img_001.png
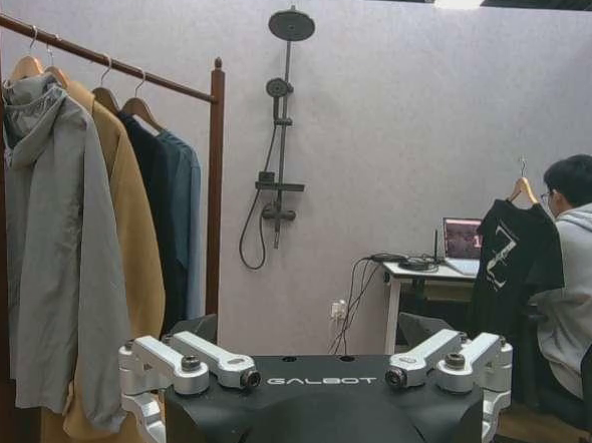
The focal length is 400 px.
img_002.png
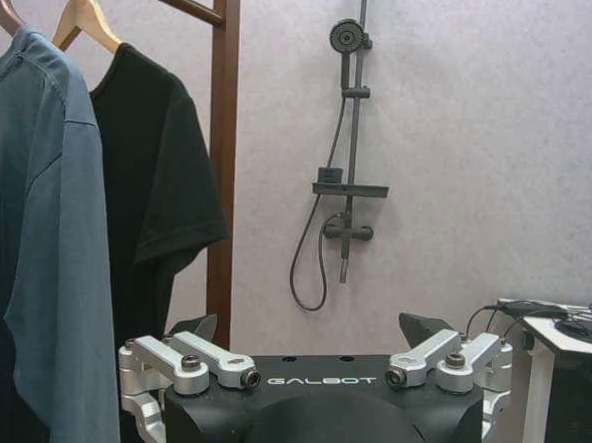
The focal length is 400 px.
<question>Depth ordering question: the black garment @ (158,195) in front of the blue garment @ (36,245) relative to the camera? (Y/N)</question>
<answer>N.</answer>
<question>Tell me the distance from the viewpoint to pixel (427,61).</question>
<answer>1.51 meters.</answer>
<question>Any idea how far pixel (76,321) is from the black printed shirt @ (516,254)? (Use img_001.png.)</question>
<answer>1.36 meters.</answer>
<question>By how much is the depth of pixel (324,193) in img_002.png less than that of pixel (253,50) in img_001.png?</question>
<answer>0.82 meters.</answer>
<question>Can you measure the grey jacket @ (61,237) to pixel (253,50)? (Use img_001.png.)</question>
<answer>1.84 meters.</answer>
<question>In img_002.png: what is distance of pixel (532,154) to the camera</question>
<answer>1.46 meters.</answer>
